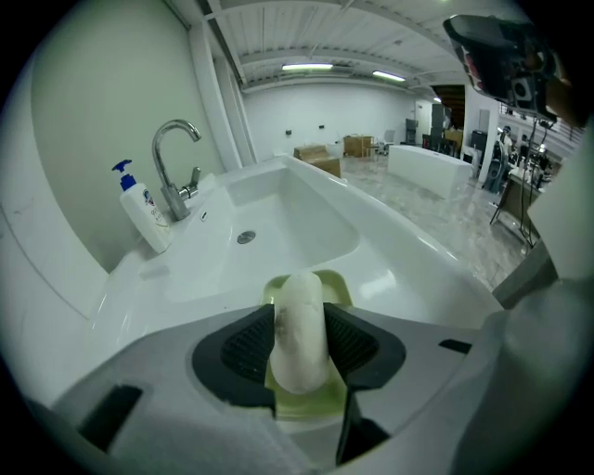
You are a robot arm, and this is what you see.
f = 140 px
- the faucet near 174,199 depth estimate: 0.323m.
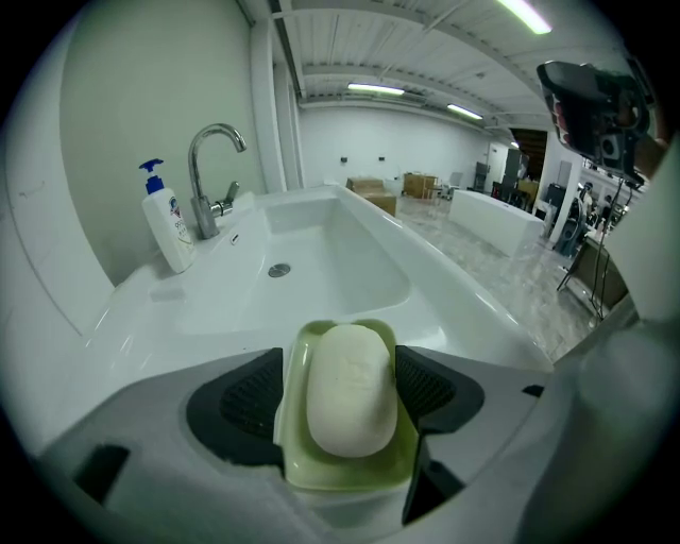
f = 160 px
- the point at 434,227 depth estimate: 2.574m.
